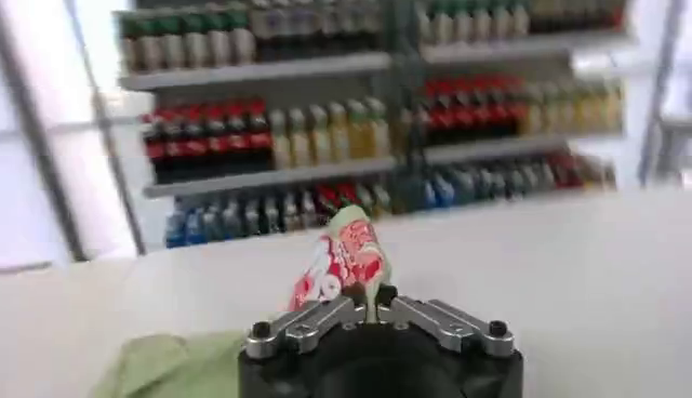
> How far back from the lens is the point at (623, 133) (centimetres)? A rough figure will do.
146 cm, roughly.
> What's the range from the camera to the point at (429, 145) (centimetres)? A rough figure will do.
Depth: 136 cm.
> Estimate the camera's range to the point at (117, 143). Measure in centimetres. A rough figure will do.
Somewhere near 160 cm.
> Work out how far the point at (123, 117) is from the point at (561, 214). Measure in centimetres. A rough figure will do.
approx 171 cm
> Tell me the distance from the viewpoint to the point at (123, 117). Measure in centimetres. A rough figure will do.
I'd estimate 157 cm.
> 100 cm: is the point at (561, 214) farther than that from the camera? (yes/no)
No
